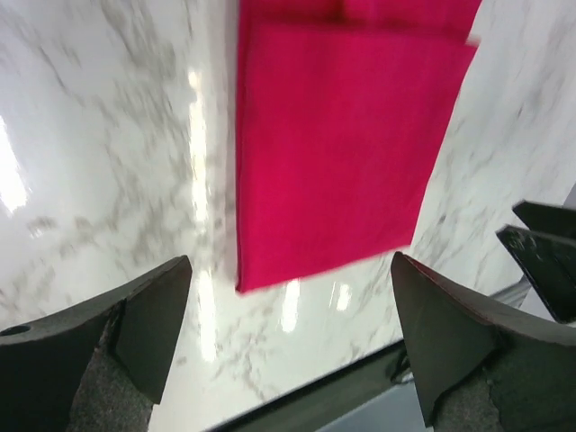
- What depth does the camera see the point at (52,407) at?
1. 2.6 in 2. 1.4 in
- 1
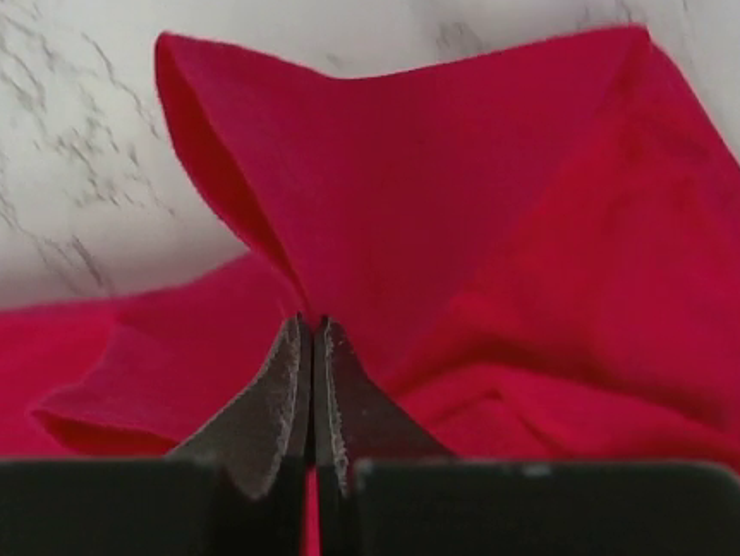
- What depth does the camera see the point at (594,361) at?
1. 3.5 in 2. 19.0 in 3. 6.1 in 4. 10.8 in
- 4
